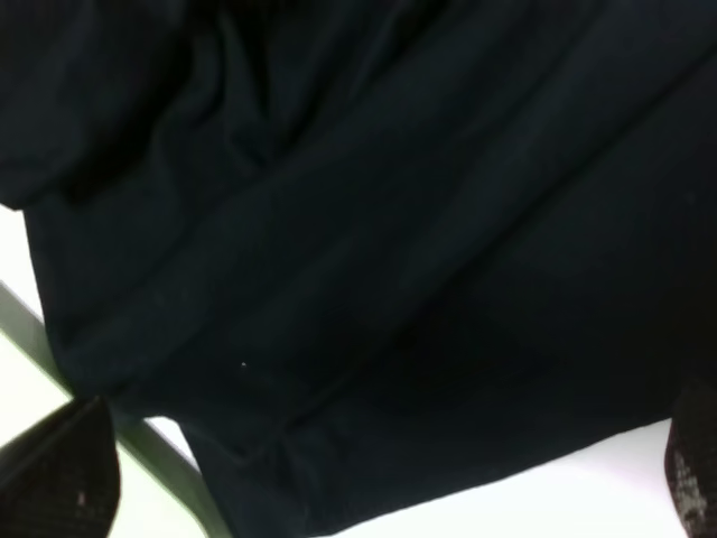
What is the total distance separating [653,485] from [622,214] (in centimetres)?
9.2

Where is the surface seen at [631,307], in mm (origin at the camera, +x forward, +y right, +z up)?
(228, 91, -14)

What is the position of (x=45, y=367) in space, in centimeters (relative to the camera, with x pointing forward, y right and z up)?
(24.4, -11.1, -3.6)

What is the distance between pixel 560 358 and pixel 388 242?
0.070 metres

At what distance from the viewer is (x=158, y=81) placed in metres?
0.240

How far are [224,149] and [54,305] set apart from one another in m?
0.084

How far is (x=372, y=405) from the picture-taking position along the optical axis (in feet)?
0.774

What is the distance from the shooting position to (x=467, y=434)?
0.768 feet

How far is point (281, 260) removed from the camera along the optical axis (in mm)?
236

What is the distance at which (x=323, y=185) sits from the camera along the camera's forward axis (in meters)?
0.234

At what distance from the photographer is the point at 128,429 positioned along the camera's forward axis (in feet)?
0.801

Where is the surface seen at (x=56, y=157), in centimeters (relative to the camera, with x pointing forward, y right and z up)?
(24.1, -10.5, 3.8)

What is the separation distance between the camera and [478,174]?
22.7 cm

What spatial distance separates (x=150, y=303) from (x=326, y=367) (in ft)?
0.218

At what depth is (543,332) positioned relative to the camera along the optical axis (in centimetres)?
23.0

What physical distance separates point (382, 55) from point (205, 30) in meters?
0.063

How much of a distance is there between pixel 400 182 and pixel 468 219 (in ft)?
0.086

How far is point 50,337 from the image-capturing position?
0.810 feet
